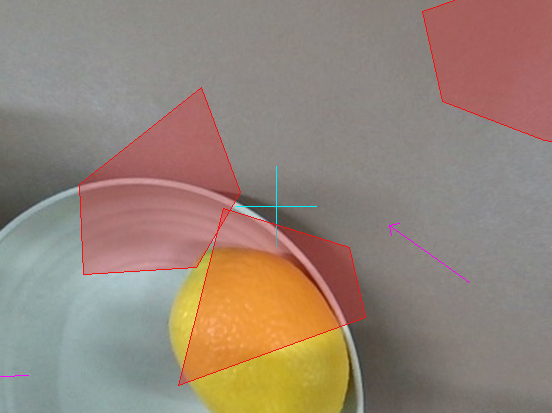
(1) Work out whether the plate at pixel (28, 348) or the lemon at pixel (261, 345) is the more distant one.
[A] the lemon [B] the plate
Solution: B
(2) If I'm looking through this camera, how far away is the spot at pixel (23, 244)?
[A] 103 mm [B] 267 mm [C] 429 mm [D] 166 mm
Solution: B
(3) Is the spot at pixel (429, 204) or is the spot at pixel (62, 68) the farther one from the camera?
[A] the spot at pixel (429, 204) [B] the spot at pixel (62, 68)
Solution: B
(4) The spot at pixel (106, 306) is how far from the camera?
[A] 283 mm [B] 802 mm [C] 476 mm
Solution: A
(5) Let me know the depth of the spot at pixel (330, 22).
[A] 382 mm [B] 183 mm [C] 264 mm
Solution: C
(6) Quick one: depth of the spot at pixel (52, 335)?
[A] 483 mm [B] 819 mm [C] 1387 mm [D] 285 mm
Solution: D
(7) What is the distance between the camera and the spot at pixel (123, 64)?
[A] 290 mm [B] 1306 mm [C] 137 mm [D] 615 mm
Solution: A
